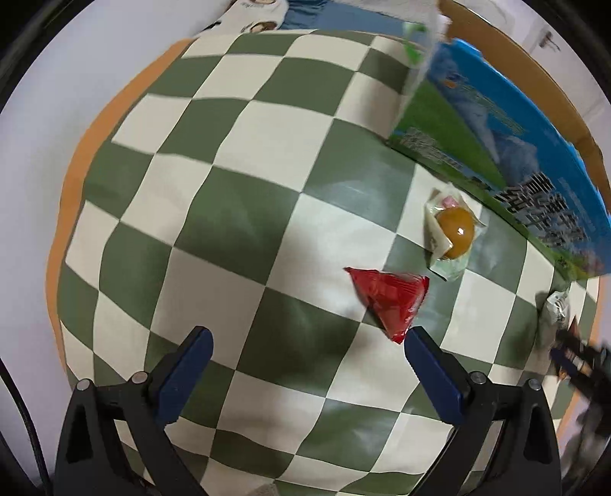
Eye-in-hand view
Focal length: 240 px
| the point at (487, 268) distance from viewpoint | 16.6 cm |
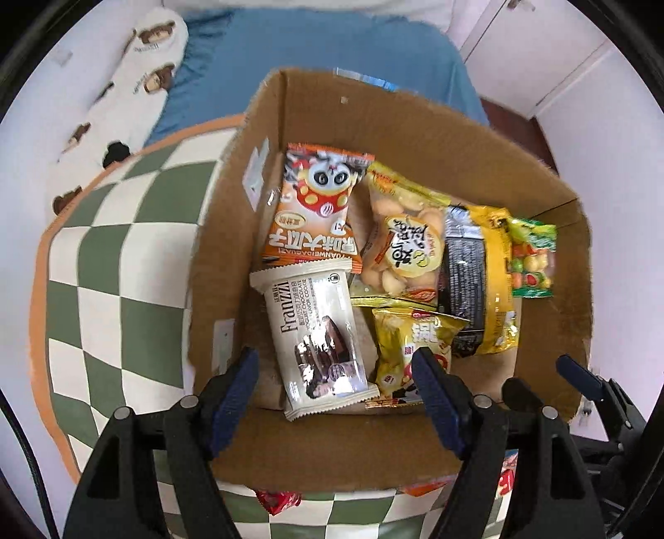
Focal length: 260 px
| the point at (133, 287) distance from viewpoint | 17.7 cm |
